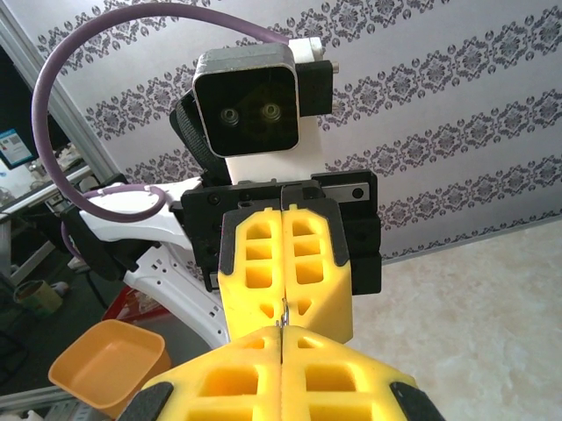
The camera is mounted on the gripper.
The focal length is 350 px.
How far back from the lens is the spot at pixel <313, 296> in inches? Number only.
5
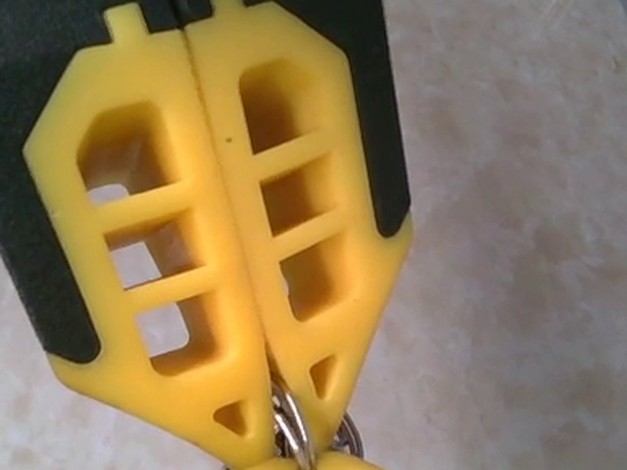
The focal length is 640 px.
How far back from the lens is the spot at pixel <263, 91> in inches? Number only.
3
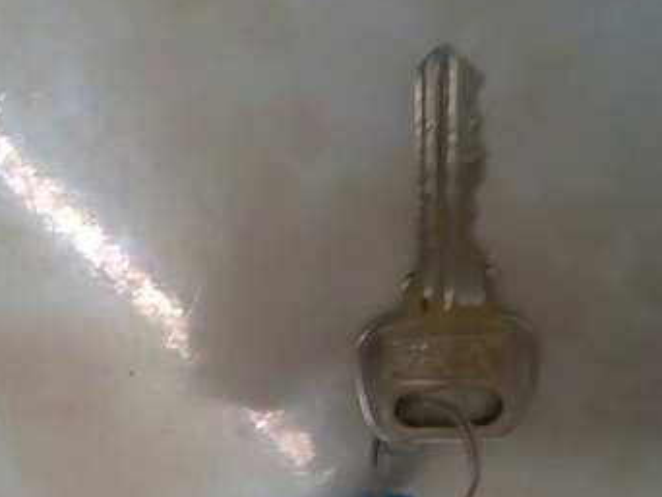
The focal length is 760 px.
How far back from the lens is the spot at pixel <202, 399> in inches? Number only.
4
